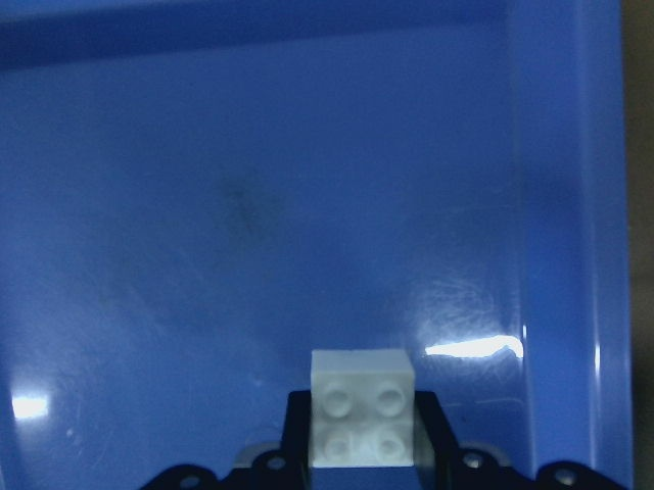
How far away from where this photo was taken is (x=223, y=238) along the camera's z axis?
0.600ft

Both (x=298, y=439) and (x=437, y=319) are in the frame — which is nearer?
(x=298, y=439)

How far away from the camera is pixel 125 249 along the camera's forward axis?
182 millimetres

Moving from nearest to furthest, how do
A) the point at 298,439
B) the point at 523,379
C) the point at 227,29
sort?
the point at 298,439, the point at 227,29, the point at 523,379

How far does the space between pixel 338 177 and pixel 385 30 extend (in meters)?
0.06

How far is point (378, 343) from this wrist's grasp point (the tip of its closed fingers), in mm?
36

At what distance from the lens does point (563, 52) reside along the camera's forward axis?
0.16m

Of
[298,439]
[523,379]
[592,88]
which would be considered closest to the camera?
[298,439]

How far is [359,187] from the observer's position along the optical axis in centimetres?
18.2

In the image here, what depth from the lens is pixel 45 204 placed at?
17.9 cm

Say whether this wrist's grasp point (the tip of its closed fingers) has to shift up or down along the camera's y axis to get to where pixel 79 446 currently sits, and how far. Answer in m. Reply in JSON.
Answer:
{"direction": "down", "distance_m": 0.024}

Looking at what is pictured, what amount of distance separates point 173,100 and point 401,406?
13.5cm

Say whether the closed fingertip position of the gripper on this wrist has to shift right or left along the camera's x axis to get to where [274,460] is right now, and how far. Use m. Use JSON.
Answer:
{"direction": "left", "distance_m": 0.026}

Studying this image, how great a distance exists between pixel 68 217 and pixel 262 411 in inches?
4.20

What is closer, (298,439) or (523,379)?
(298,439)

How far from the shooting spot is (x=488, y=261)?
0.19 metres

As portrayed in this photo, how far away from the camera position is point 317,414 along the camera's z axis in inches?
5.93

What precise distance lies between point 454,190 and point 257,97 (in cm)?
8.3

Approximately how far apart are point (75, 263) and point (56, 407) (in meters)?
0.06

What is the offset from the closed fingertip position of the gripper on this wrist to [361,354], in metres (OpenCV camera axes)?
(-0.002, -0.020, 0.002)

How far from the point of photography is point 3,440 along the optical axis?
0.19 m

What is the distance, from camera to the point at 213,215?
18.2 centimetres

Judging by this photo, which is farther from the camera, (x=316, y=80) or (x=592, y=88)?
(x=316, y=80)

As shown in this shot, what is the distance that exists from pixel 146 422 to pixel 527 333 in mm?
158

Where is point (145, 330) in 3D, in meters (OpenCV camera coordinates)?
(-0.072, 0.033, 0.187)

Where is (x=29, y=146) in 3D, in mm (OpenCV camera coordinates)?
(-112, -38, 176)

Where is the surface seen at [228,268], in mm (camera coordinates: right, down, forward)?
(-39, 9, 184)
